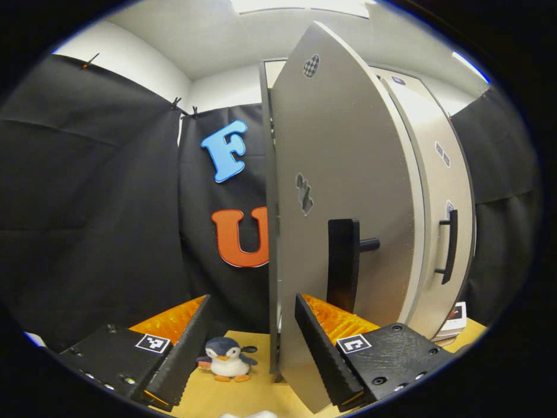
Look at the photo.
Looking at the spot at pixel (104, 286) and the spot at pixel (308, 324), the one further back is the spot at pixel (104, 286).
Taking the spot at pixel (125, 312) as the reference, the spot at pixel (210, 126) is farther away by 20 inches.
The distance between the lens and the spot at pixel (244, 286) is 35 inches.
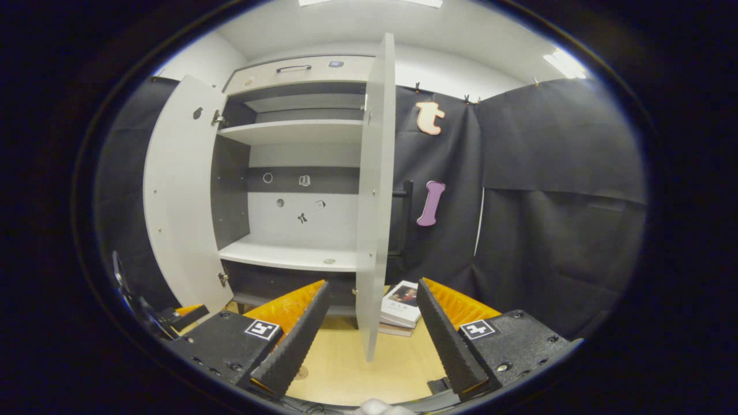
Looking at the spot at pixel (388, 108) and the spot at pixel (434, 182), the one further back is the spot at pixel (434, 182).
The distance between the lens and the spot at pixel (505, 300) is 30 inches.
